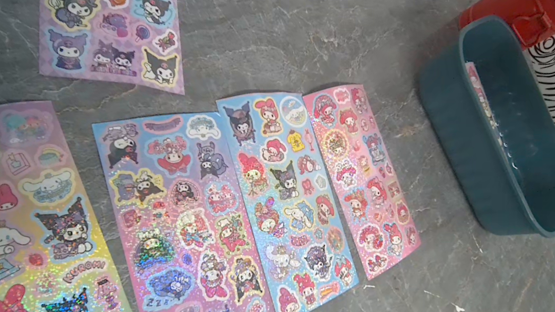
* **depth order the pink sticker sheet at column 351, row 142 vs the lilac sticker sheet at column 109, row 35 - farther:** The pink sticker sheet.
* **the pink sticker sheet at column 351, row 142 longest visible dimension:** 17cm.
